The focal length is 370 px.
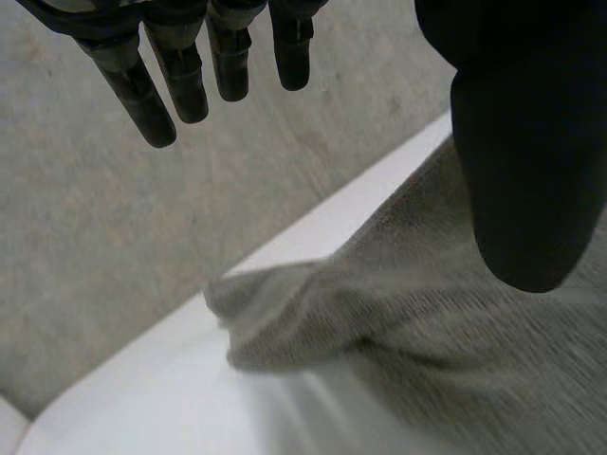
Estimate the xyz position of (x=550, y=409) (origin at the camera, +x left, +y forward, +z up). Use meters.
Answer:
(-0.094, 0.141, -0.069)

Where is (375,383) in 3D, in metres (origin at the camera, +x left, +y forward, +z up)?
(-0.044, 0.230, -0.095)

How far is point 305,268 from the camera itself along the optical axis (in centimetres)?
35.8

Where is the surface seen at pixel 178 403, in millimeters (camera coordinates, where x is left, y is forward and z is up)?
(119, 351, -164)

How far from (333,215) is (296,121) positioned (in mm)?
179

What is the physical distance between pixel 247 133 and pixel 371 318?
0.450m

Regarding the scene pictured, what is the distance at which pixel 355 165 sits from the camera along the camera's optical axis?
2.232ft

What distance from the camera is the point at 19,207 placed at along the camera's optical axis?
503mm

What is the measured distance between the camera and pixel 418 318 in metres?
0.203

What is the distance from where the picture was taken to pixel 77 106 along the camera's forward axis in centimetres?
51.1

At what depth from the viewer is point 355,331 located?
0.796 feet

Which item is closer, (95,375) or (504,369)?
(504,369)

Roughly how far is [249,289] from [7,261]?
36.9 cm

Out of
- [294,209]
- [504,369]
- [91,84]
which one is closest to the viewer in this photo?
[504,369]

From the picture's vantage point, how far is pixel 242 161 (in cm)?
60.5

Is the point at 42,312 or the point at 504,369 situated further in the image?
the point at 42,312

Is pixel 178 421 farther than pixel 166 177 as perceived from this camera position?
No

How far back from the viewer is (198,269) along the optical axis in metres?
0.602

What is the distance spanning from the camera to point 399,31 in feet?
2.218

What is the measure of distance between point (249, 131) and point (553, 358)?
0.537 meters

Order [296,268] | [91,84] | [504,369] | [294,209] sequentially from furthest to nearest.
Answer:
[294,209]
[91,84]
[296,268]
[504,369]

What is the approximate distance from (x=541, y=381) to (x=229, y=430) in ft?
0.722

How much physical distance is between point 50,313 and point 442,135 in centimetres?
67.7
